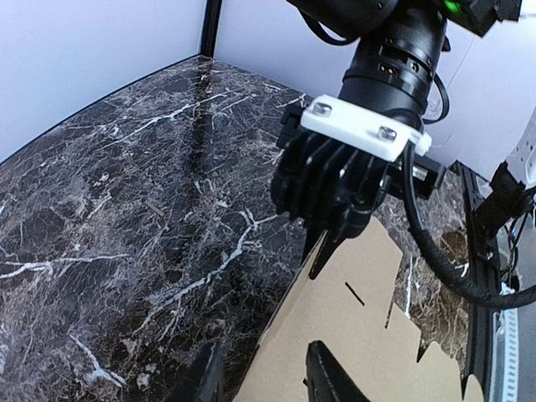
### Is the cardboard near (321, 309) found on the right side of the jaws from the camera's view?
Yep.

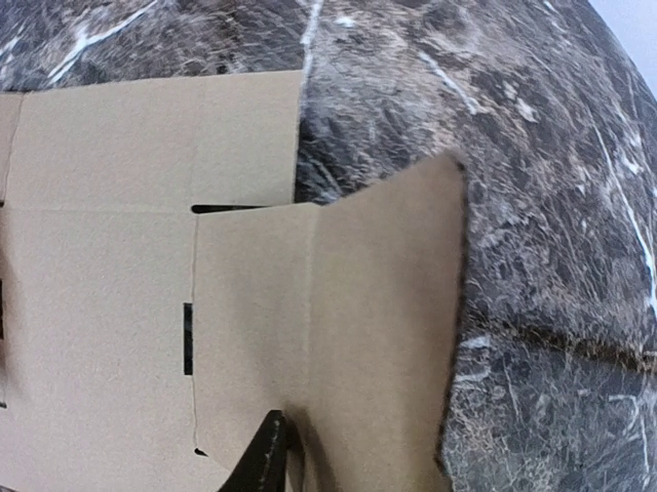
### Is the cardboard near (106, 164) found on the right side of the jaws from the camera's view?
Nope.

